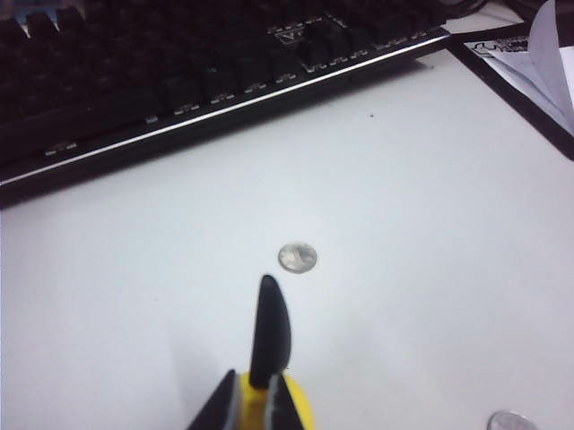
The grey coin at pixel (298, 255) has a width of 18 mm.
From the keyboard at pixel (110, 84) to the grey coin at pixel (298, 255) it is 143 mm.
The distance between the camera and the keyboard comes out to 228 mm.
